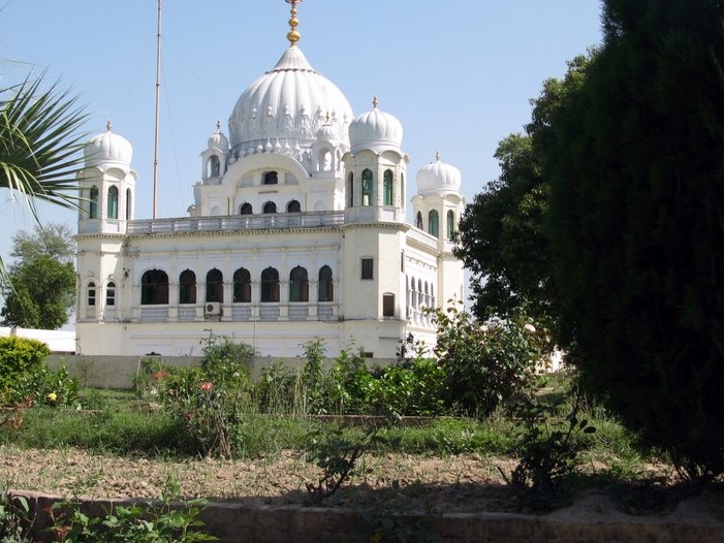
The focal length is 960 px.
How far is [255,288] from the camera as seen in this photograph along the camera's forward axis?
37949 millimetres

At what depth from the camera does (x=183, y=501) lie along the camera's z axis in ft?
16.5

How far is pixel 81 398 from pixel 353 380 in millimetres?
4074

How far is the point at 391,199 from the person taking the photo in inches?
1456

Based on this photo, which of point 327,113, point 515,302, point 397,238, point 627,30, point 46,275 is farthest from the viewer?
point 46,275

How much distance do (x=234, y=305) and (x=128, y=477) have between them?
102ft

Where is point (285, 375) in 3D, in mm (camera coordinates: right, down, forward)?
(-1044, 1416, 13076)

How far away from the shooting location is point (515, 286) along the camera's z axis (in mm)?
25484

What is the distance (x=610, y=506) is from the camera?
5269 millimetres

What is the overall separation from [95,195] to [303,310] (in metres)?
10.1

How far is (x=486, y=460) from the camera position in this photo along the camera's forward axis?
7443 mm

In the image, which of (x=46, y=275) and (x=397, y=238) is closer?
(x=397, y=238)

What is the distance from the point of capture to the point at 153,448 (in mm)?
8286

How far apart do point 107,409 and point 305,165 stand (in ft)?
109

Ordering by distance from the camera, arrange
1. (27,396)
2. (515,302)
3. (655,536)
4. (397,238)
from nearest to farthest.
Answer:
1. (655,536)
2. (27,396)
3. (515,302)
4. (397,238)

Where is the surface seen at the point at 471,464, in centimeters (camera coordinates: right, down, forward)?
(83, 146, 736)

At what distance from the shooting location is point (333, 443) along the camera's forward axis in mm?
5630

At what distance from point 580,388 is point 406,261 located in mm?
32571

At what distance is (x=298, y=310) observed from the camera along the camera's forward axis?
36.9 metres

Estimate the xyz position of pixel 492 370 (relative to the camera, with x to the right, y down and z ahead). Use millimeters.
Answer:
(1614, 1226, 12038)

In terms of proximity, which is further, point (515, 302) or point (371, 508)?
point (515, 302)

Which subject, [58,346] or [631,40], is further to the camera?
[58,346]

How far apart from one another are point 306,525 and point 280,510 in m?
0.17
